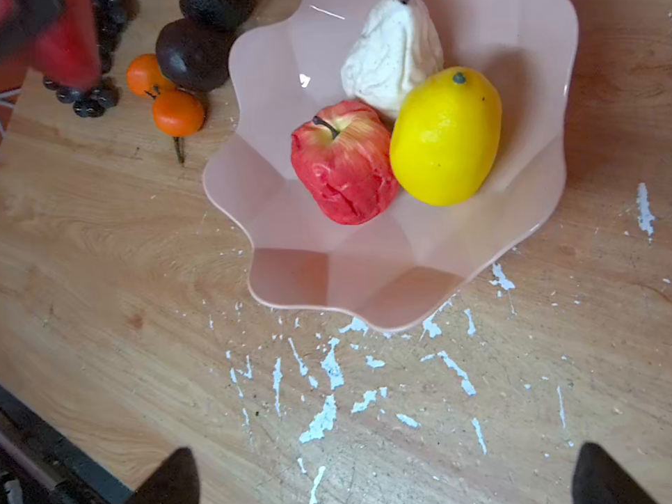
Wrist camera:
How far back from the lens is the lemon seen at <446, 132> in cm? Number only.
24.2
Is the lemon seen at <446, 132> small enough across to fit a 2.3 cm opening? Write 1 for yes and 0 for no.
0
Range to the pear in cm? Number only.
27.8
